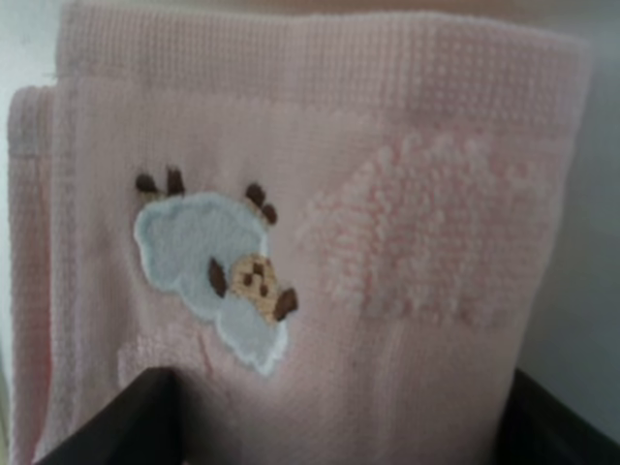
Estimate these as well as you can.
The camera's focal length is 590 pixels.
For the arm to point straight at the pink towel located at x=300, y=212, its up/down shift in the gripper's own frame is 0.042 m up.
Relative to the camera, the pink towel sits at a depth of 0.091 m.
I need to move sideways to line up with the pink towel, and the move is 0.005 m to the left.
